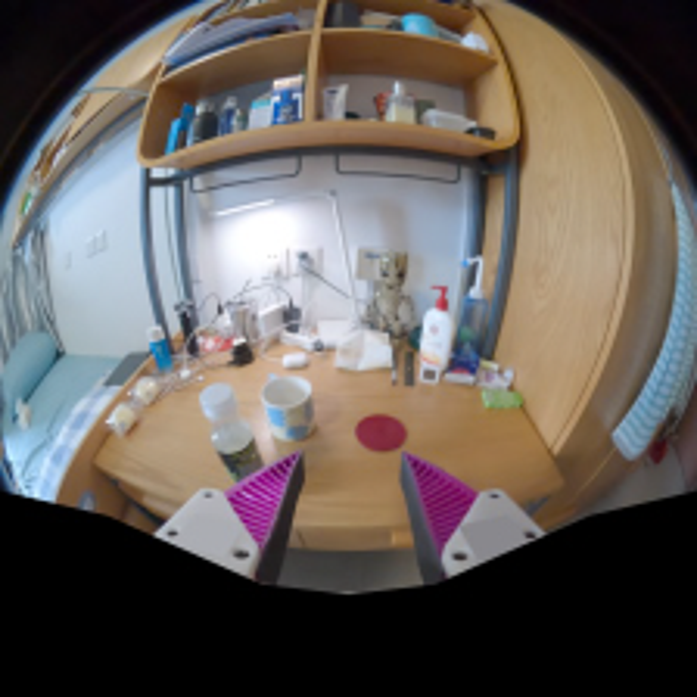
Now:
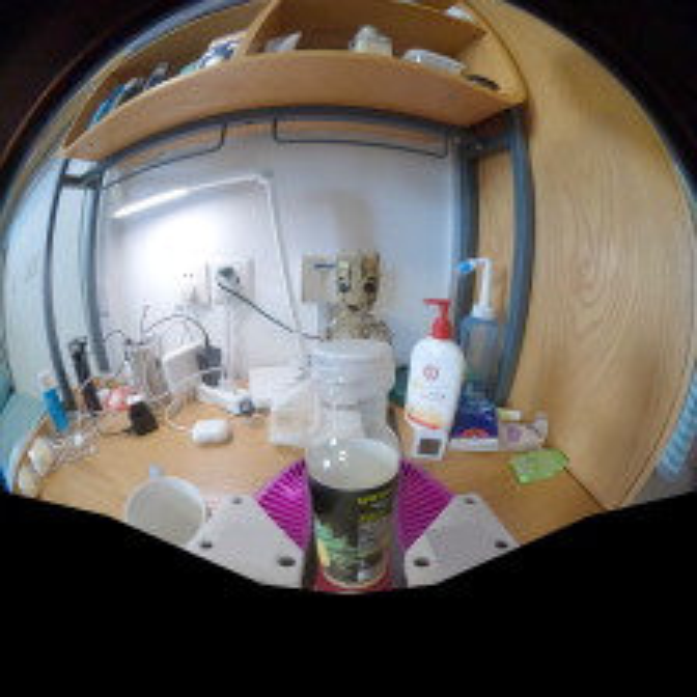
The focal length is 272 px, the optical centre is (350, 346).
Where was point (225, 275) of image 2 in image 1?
[302, 257]
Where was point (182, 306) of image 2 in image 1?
[268, 277]
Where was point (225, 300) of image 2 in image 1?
[301, 274]
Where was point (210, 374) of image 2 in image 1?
[292, 325]
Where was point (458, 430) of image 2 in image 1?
[451, 369]
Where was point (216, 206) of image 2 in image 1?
[292, 208]
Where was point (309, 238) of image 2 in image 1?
[361, 233]
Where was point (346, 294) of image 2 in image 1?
[385, 278]
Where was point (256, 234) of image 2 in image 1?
[324, 230]
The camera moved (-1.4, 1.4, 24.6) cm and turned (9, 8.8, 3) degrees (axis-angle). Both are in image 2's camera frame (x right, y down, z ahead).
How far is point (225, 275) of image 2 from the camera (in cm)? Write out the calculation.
In image 1: (302, 257)
Lens distortion: too large to triangulate
Depth by eye ≈ 46.3 cm
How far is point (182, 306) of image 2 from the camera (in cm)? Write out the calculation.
In image 1: (268, 277)
Lens distortion: too large to triangulate
Depth by eye ≈ 48.2 cm
